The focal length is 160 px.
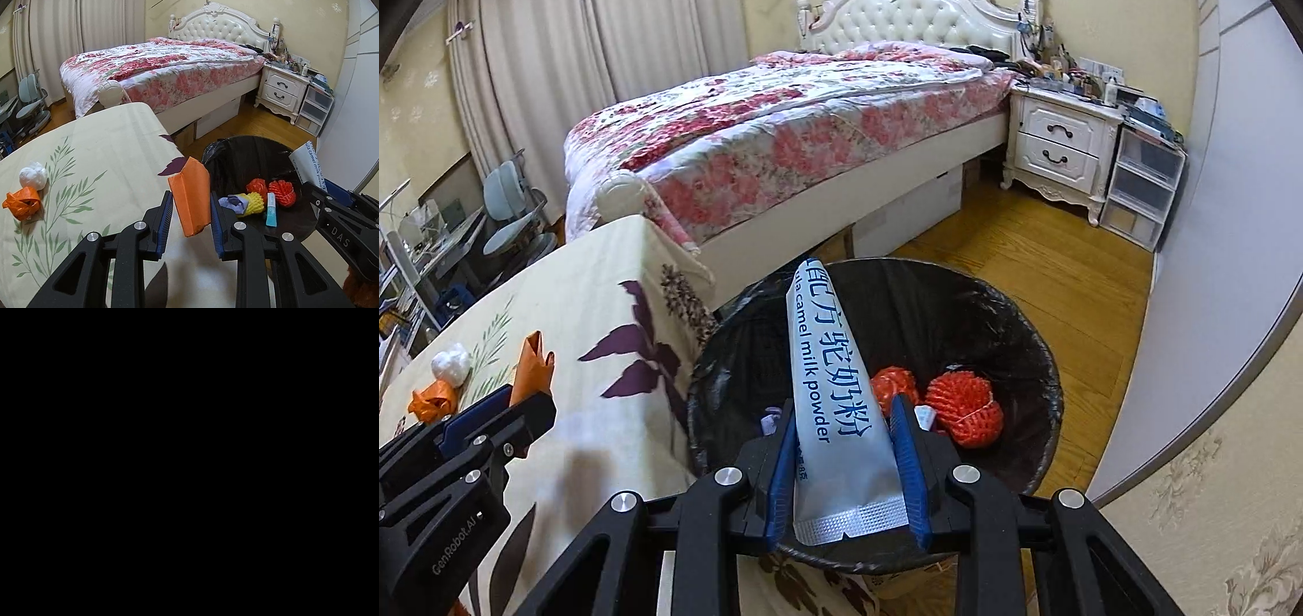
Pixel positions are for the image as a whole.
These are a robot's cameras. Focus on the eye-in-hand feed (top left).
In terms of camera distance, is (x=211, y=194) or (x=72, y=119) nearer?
(x=211, y=194)

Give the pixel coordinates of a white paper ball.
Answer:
[34, 175]

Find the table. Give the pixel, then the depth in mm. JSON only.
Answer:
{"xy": [108, 145], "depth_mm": 226}

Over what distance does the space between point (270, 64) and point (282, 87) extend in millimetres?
280

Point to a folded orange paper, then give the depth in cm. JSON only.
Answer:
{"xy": [190, 194], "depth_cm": 10.9}

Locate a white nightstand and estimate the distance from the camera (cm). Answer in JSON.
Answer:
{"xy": [283, 91], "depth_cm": 140.9}

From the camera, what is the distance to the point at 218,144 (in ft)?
1.020

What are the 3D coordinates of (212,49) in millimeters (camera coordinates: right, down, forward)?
(211, -965, 1226)

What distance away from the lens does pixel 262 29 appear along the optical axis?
144.1 cm

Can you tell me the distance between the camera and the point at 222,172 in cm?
33.3

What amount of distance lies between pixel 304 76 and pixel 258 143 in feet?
5.408

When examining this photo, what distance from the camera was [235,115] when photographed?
1.569 m

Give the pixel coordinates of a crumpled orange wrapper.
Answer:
(22, 203)

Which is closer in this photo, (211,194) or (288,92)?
(211,194)

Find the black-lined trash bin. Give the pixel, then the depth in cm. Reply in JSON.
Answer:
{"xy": [242, 158], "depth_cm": 36.7}

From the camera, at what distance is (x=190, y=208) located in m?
0.104

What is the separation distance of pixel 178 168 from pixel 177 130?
0.752m

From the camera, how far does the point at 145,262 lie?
0.115 meters

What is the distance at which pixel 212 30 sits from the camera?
6.019 feet

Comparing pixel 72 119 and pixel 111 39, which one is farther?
pixel 111 39

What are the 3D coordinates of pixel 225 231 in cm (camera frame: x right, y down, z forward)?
(1.9, 3.9, 7.3)

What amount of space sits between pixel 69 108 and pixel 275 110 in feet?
9.174

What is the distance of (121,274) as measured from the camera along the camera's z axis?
0.042m
